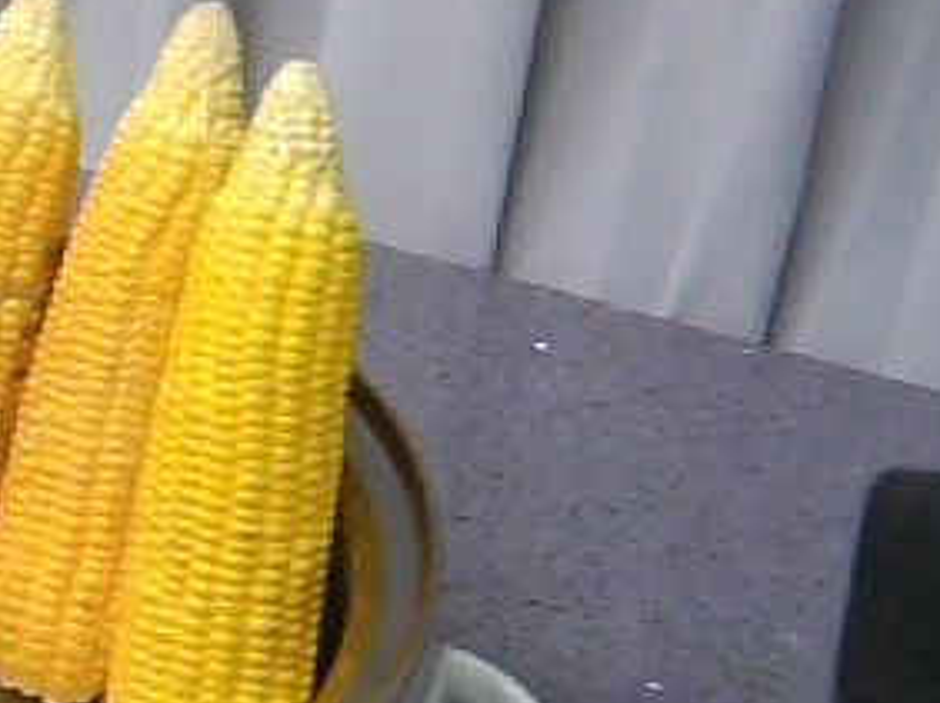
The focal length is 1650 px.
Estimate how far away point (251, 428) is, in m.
0.38
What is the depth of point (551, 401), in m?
0.68
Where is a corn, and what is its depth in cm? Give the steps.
Position in the image: (241, 458)
Edges: (151, 428), (342, 455)
Size in the image = sqrt((342 - 151)^2 + (455 - 428)^2) = 193 px
Physical size: about 4.6 cm
Distance from the camera = focal length * physical size / size in the image = 1650 * 4.6 / 193 = 39.3 cm
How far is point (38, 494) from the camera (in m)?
0.42
